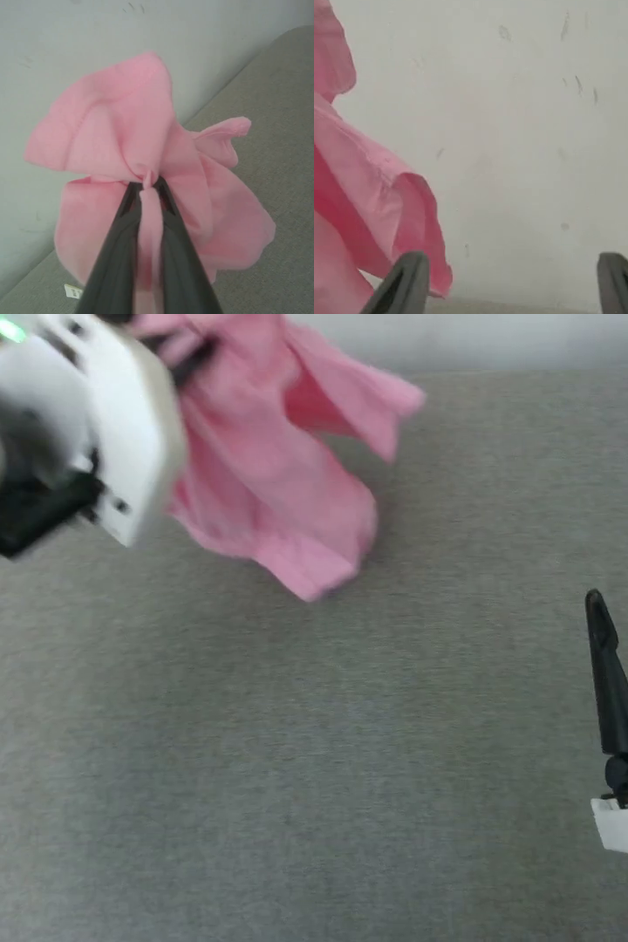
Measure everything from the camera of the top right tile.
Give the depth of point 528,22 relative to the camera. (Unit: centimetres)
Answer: 45.4 cm.
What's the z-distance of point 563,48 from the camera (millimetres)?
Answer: 449 mm.
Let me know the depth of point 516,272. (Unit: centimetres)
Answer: 53.3 cm.
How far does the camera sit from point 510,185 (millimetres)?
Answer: 505 mm.
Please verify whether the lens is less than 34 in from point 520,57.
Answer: Yes.
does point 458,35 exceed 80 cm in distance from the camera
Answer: No.
